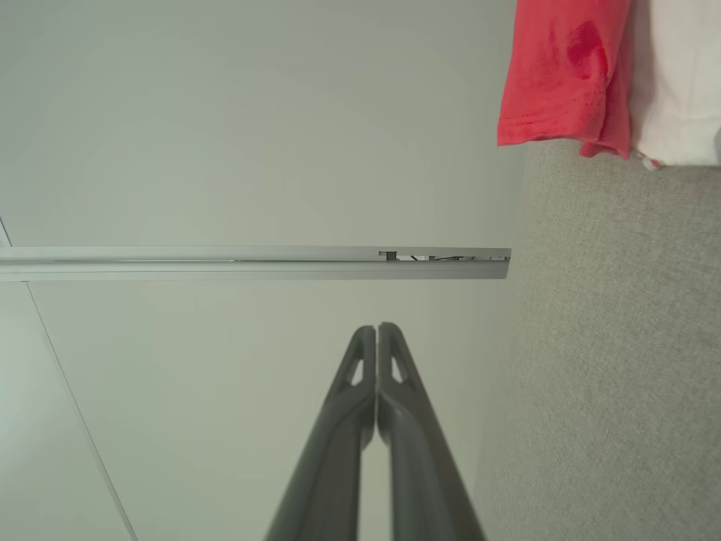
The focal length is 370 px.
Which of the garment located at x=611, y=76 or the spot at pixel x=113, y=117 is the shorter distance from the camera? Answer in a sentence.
For the garment located at x=611, y=76 versus the spot at pixel x=113, y=117, closer to the camera is the garment located at x=611, y=76.
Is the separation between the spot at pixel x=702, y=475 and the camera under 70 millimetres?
No.
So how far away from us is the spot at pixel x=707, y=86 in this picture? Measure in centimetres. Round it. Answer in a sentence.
From the lens, the spot at pixel x=707, y=86 is about 14 centimetres away.
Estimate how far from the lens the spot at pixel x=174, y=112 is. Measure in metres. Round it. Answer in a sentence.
The spot at pixel x=174, y=112 is at a depth of 0.66 metres.
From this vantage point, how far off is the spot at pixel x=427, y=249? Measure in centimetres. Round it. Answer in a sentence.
The spot at pixel x=427, y=249 is at a depth of 71 centimetres.
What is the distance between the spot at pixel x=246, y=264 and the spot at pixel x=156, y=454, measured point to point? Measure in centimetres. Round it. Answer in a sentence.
The actual distance between the spot at pixel x=246, y=264 and the spot at pixel x=156, y=454 is close to 59 centimetres.
